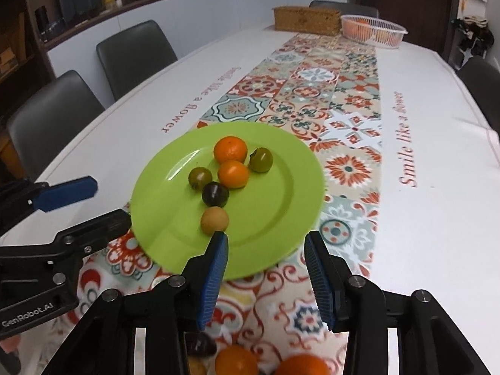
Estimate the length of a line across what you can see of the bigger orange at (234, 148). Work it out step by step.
Physical span ≈ 4.0 cm
Opposite edges: (213, 150), (247, 148)
Apparent span = sqrt((247 - 213)^2 + (150 - 148)^2) = 34 px
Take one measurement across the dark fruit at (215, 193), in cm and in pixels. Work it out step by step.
Physical span ≈ 2.8 cm
Opposite edges: (202, 193), (229, 194)
Apparent span = sqrt((229 - 202)^2 + (194 - 193)^2) = 27 px
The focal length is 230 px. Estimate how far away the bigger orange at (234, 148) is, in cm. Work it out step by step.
Distance from the camera = focal length * physical span / apparent span = 230 * 4.0 / 34 = 27.1 cm
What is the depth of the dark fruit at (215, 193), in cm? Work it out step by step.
Distance from the camera = focal length * physical span / apparent span = 230 * 2.8 / 27 = 23.9 cm
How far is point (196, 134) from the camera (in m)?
0.313
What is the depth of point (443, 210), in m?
0.223
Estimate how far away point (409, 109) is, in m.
0.375
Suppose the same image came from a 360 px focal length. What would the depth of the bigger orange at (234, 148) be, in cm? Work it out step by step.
Distance from the camera = focal length * physical span / apparent span = 360 * 4.0 / 34 = 42.4 cm
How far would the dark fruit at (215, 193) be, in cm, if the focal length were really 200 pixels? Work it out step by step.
Distance from the camera = focal length * physical span / apparent span = 200 * 2.8 / 27 = 20.7 cm
